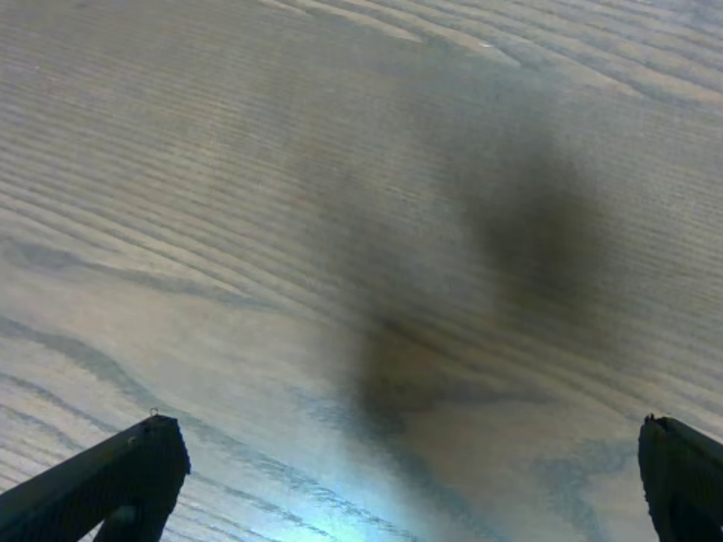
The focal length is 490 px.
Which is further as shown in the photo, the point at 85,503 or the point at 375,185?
the point at 375,185

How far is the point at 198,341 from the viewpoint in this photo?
0.834 ft

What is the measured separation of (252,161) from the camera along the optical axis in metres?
0.283

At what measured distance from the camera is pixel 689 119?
0.851 ft

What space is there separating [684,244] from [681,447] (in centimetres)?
20.2

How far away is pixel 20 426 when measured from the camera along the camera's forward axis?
0.252 meters

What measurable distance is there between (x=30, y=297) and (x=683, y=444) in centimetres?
30.1

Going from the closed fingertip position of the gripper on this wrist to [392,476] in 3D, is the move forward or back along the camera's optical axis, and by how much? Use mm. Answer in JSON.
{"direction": "forward", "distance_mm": 128}

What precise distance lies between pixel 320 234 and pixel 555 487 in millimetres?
168

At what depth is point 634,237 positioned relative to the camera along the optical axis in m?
0.243

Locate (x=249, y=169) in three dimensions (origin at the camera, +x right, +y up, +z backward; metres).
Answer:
(-0.062, 0.057, -0.282)

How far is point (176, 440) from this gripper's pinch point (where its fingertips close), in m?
0.044

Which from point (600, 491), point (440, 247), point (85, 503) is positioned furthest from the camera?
point (440, 247)

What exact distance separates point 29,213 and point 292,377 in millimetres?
180

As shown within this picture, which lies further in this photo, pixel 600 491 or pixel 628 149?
pixel 628 149

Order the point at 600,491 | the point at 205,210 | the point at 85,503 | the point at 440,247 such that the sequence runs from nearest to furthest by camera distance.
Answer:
the point at 85,503 < the point at 600,491 < the point at 440,247 < the point at 205,210

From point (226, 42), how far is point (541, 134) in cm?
20.1

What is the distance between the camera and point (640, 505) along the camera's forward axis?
0.674 ft

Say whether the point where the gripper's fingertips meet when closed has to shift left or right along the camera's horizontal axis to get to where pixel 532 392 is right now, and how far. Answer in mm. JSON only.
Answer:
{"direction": "right", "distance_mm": 73}

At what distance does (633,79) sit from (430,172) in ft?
0.441

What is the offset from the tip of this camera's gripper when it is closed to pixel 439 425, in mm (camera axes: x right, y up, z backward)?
(29, -39, -132)

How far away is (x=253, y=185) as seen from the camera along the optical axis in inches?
10.95

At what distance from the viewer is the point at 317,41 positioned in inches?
12.01

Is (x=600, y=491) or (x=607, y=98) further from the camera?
(x=607, y=98)

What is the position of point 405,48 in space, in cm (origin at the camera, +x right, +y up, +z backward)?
(2.7, 13.5, -29.6)

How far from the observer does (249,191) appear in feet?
0.909

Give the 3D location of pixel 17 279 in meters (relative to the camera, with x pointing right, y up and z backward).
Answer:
(-0.183, -0.004, -0.277)
